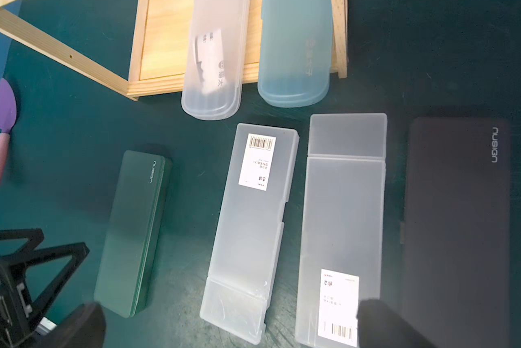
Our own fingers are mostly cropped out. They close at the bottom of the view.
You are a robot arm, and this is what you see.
How big is the sideways gap from the hand to the dark green case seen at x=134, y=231, and which way?
12.2 cm left to line up with the dark green case.
How far must you still advance to be level with the dark green case?
Around 23.2 cm to go.
